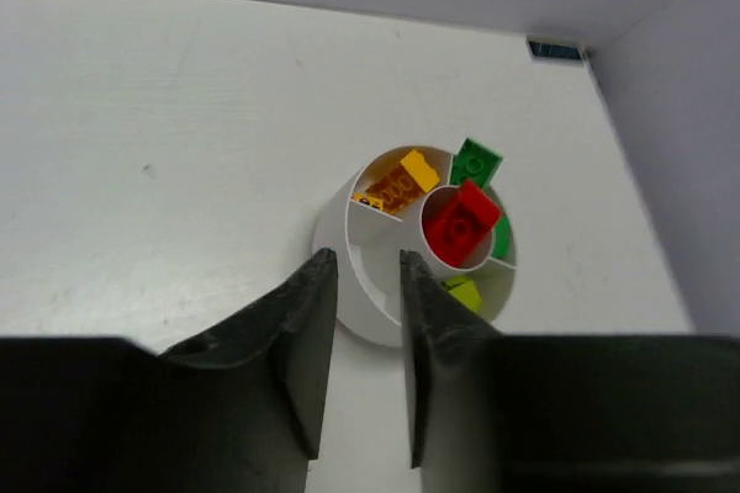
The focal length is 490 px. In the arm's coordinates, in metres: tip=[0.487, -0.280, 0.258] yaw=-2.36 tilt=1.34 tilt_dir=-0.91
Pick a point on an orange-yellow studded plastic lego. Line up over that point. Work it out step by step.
Orange-yellow studded plastic lego: at (412, 178)
Where the gripper would land: (216, 353)
Gap right in the image: about 0.108 m
Gap up in the image: about 0.126 m
Image right, in the arm's axes = (cos(yaw), sin(yaw)) = (cos(-2.36), sin(-2.36)) = (-0.710, -0.704)
Image up, in the arm's axes = (-sin(yaw), cos(yaw)) = (0.704, -0.710)
Move = gap right * image right + gap up * image up = 0.108 * (-0.710, -0.704) + 0.126 * (0.704, -0.710) = (0.012, -0.165) m
Target = tip + move = (0.487, -0.280) + (0.012, -0.165) = (0.499, -0.445) m
Distance to move = sqrt(0.012^2 + (-0.165)^2) = 0.165 m
Lined up before moving (within 0.02 m)? 0.165 >= 0.02, so no
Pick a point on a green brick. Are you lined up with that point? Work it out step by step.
Green brick: at (475, 162)
Where the gripper would land: (216, 353)
Gap right in the image: about 0.153 m
Gap up in the image: about 0.141 m
Image right, in the arm's axes = (cos(yaw), sin(yaw)) = (cos(-2.36), sin(-2.36)) = (-0.710, -0.704)
Image up, in the arm's axes = (-sin(yaw), cos(yaw)) = (0.704, -0.710)
Move = gap right * image right + gap up * image up = 0.153 * (-0.710, -0.704) + 0.141 * (0.704, -0.710) = (-0.009, -0.208) m
Target = tip + move = (0.487, -0.280) + (-0.009, -0.208) = (0.478, -0.488) m
Distance to move = sqrt((-0.009)^2 + (-0.208)^2) = 0.208 m
Lined up (within 0.02 m)? 0.208 >= 0.02, so no
